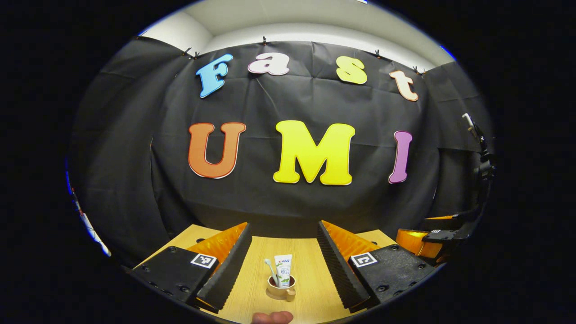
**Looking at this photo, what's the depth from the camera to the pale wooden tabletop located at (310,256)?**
46.9 centimetres

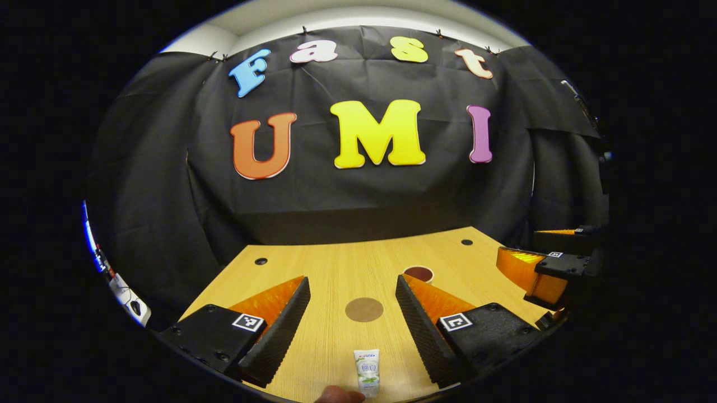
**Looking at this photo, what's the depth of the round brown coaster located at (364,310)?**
33.6 centimetres

